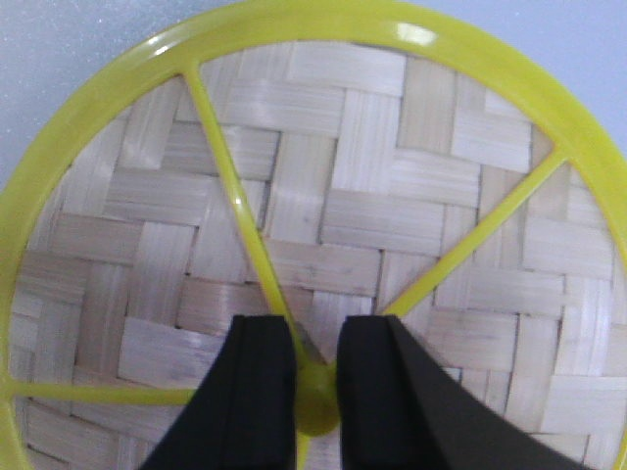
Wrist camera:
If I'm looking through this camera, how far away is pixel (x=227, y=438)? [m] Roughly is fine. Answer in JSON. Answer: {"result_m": 0.07}
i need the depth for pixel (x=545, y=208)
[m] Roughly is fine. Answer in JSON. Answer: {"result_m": 0.14}
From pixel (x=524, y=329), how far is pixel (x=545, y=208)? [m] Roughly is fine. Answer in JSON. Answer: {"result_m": 0.03}
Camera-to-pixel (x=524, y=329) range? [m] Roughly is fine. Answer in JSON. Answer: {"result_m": 0.14}
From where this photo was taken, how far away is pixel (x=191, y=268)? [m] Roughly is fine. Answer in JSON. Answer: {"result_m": 0.13}
